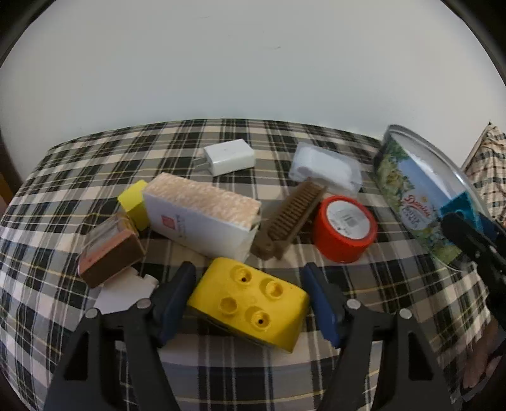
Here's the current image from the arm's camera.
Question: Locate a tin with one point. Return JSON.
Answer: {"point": [408, 193]}

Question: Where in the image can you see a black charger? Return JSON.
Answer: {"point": null}

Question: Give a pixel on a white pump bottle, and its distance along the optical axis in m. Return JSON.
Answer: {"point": null, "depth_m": null}

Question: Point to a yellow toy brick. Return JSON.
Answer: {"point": [253, 307]}

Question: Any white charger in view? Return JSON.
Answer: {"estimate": true}

